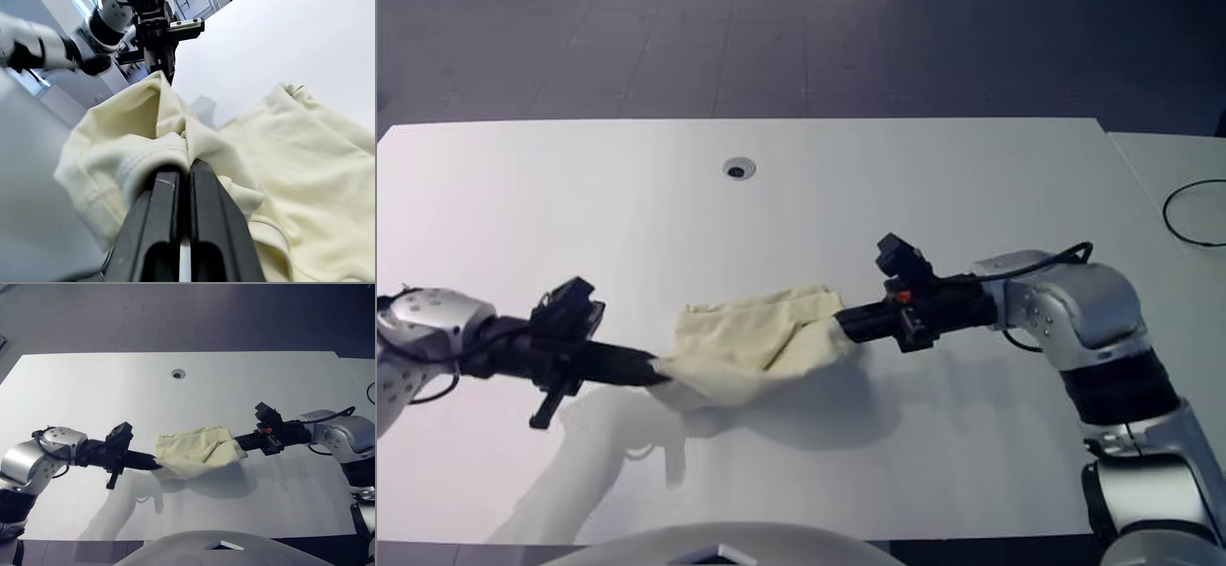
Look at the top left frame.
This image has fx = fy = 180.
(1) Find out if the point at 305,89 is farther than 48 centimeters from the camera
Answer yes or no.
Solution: no
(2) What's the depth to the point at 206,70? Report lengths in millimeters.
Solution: 446 millimeters
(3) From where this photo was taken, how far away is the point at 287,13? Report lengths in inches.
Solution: 15.4 inches
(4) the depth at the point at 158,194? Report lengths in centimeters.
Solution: 6.4 centimeters
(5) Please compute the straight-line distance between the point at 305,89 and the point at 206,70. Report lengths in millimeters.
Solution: 266 millimeters
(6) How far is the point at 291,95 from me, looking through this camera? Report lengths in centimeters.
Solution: 24.8 centimeters
